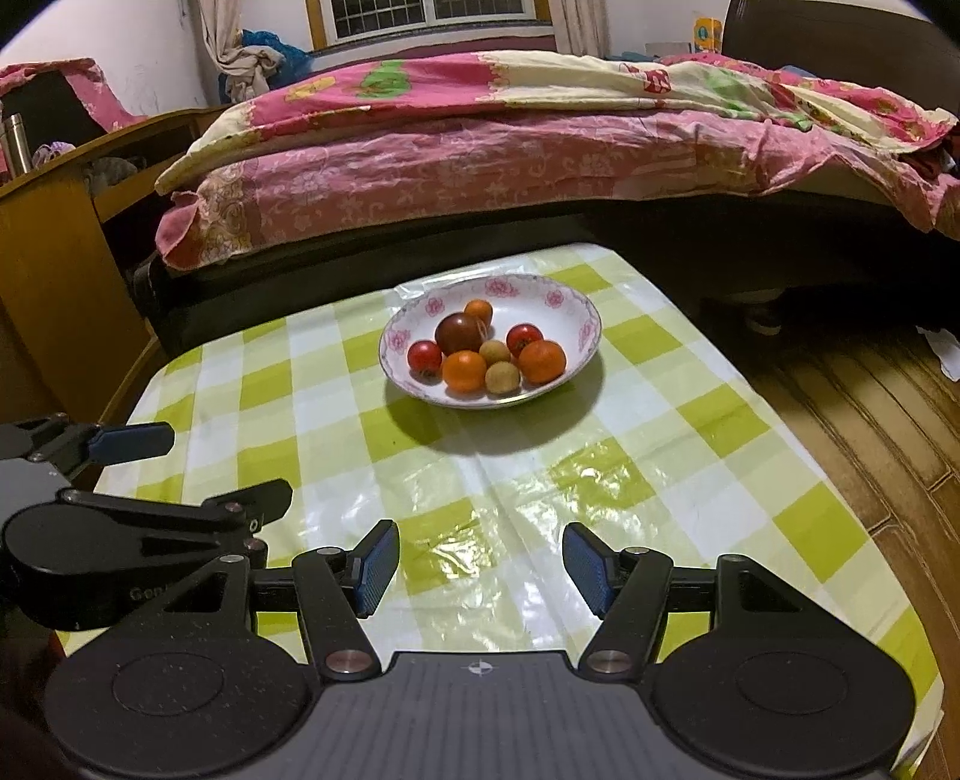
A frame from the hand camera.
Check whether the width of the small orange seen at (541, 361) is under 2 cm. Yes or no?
No

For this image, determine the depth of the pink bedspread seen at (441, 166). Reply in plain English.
41.6 cm.

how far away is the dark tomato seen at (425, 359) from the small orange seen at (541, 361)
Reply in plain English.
~9.2 cm

